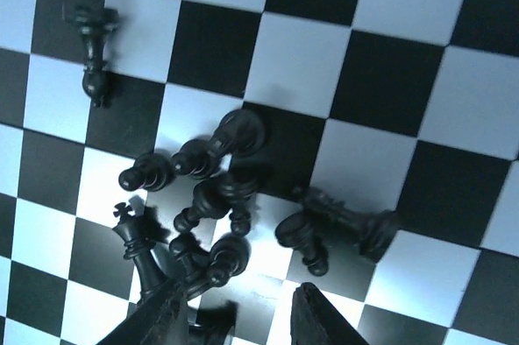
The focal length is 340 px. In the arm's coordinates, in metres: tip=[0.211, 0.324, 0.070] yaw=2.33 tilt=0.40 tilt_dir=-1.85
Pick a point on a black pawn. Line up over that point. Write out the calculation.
Black pawn: at (294, 231)
Where the gripper would land: (265, 245)
Offset right in the picture ≈ 0.012 m
Offset up in the picture ≈ 0.010 m
Picture right, in the arm's axes = (cos(yaw), sin(yaw)) = (cos(2.33), sin(2.33)) = (-0.688, 0.725)
Picture up, in the arm's axes = (-sin(yaw), cos(yaw)) = (-0.725, -0.688)
Move = offset right * picture right + offset up * picture up = 0.012 * (-0.688, 0.725) + 0.010 * (-0.725, -0.688) = (-0.016, 0.002) m
Goal = tip + move = (0.211, 0.324) + (-0.016, 0.002) = (0.195, 0.326) m
Length of the move = sqrt((-0.016)^2 + 0.002^2) = 0.016 m
Already lined up (within 0.02 m)? 0.016 < 0.02, so yes
